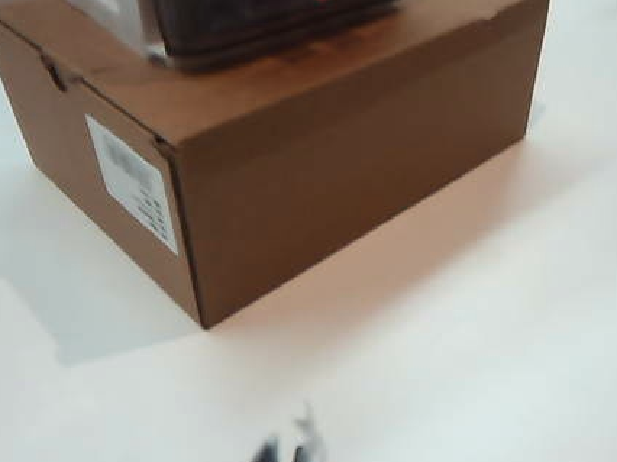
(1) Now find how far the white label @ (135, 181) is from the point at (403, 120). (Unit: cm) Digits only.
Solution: 12.5
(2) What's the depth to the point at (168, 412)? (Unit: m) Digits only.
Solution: 0.249
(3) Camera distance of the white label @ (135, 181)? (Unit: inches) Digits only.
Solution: 10.3
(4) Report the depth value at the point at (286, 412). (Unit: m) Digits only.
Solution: 0.247
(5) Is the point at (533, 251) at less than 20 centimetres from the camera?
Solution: No
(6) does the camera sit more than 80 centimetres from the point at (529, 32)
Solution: No
